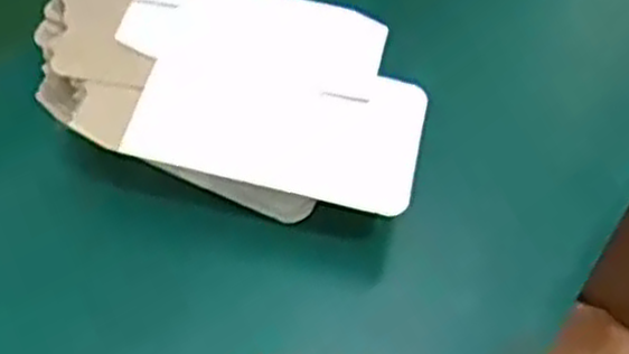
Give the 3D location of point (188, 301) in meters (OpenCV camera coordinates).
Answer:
(-0.076, 0.075, 0.535)

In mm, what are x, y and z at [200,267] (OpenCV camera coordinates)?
(-68, 54, 531)

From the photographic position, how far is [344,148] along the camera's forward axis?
45.5cm

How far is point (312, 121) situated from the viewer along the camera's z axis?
18.29 inches

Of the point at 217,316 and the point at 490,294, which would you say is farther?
the point at 217,316

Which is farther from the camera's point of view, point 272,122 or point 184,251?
point 184,251

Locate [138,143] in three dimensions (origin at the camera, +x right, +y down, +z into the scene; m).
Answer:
(-0.088, -0.016, 0.440)

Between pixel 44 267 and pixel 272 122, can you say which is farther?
pixel 44 267

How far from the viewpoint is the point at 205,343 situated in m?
0.532

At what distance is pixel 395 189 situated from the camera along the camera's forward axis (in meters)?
0.439

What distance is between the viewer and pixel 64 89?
49.8 centimetres

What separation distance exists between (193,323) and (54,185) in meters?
0.122

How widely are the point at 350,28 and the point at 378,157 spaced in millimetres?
87

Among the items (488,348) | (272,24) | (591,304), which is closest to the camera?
(488,348)

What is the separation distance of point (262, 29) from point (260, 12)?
0.014 meters

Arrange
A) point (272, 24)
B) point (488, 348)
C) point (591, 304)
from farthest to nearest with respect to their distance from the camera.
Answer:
point (591, 304) → point (272, 24) → point (488, 348)

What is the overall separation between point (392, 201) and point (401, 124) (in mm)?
48

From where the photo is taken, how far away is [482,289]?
0.459 m

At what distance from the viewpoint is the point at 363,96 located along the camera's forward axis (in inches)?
18.64

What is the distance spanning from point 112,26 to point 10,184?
13.1cm

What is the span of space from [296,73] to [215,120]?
0.054 metres

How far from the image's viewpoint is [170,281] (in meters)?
0.538

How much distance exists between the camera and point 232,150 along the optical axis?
44.6 cm
